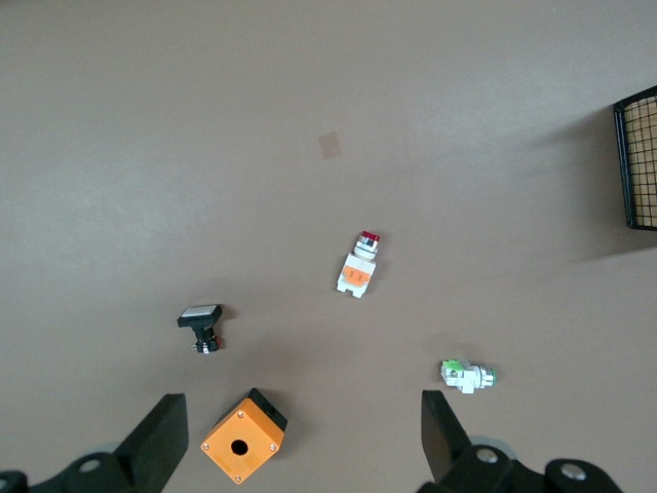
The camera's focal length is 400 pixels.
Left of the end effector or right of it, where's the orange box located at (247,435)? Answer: left
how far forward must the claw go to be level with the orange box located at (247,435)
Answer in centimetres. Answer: 31.1
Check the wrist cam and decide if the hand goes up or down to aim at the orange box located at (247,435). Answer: down
